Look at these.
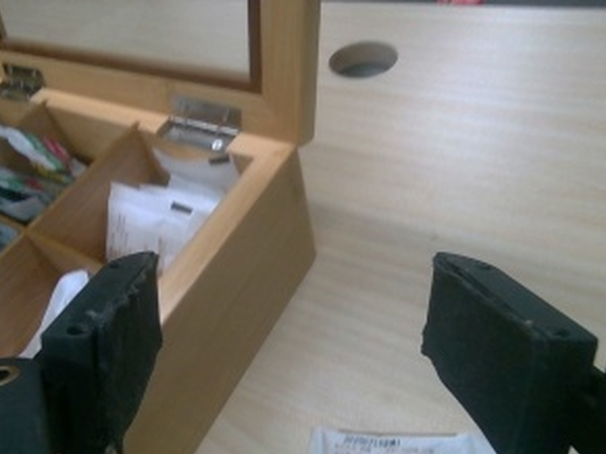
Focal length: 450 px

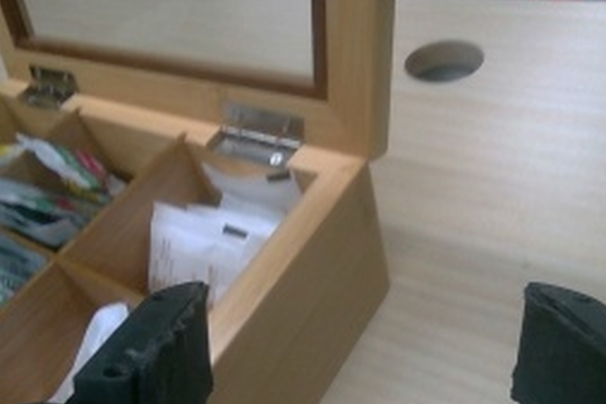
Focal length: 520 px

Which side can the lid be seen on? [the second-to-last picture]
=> left
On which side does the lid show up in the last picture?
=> left
